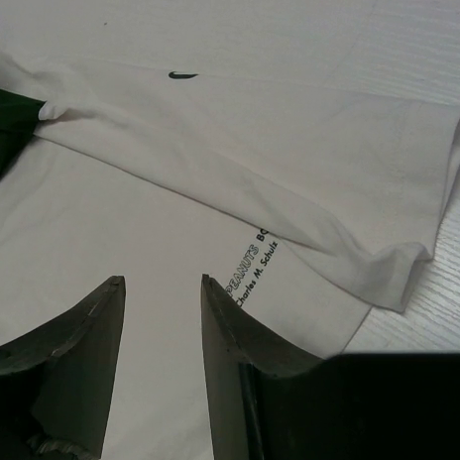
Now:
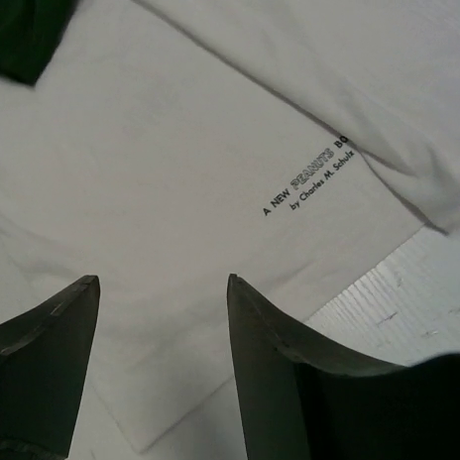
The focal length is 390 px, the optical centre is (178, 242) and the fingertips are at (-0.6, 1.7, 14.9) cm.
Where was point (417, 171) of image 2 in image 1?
[332, 249]
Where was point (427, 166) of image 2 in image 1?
[338, 242]
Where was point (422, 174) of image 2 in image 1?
[338, 252]
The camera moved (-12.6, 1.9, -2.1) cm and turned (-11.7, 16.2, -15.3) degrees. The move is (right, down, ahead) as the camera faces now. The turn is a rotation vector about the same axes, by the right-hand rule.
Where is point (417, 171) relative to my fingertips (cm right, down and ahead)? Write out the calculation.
In image 1: (332, 249)
Lens distortion: small
Without the rotation = (332, 249) rotated by (11.7, -16.2, 15.3) degrees = (220, 195)
Disparity in x = 220 - 417 = -197 px
Pixels from centre = 220 - 178 = 42 px
Depth = (focal length * move right - pixels from centre * move ahead) / disparity = (390 * (-12.6) - 42 * (-2.1)) / (-197) = (-4914 - (-88.2)) / (-197) = -4825.8 / (-197) = 24.5 cm
Right of the camera: about 15.2 cm
Down from the camera: about -4.6 cm
From the fingertips = (right, down, depth) - fingertips = (15.2, -4.6, 24.5) - (-0.6, 1.7, 14.9) = (15.8, -6.3, 9.6) cm
Would the fingertips close on that exact spot? no
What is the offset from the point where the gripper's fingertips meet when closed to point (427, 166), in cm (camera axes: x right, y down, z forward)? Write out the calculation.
In image 1: (338, 242)
Lens distortion: small
Without the rotation = (338, 242) rotated by (11.7, -16.2, 15.3) degrees = (227, 190)
Disparity in x = 227 - 427 = -200 px
Pixels from centre = 227 - 178 = 49 px
Depth = (focal length * move right - pixels from centre * move ahead) / disparity = (390 * (-12.6) - 49 * (-2.1)) / (-200) = (-4914 - (-102.9)) / (-200) = -4811.1 / (-200) = 24.1 cm
Right of the camera: about 15.6 cm
Down from the camera: about -4.8 cm
From the fingertips = (right, down, depth) - fingertips = (15.6, -4.8, 24.1) - (-0.6, 1.7, 14.9) = (16.2, -6.5, 9.2) cm
Would the fingertips close on that exact spot? no
